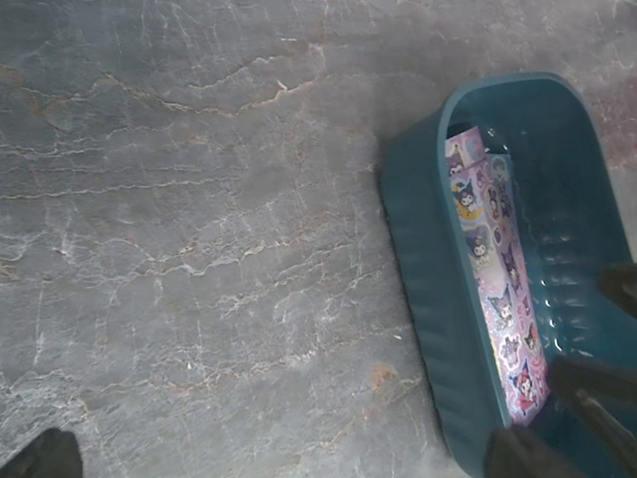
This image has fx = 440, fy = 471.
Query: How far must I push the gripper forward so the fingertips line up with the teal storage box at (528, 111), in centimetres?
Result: about 25.5 cm
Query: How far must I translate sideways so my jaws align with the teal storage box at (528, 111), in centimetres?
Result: right: 18.4 cm
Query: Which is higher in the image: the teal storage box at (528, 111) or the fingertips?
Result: the teal storage box at (528, 111)
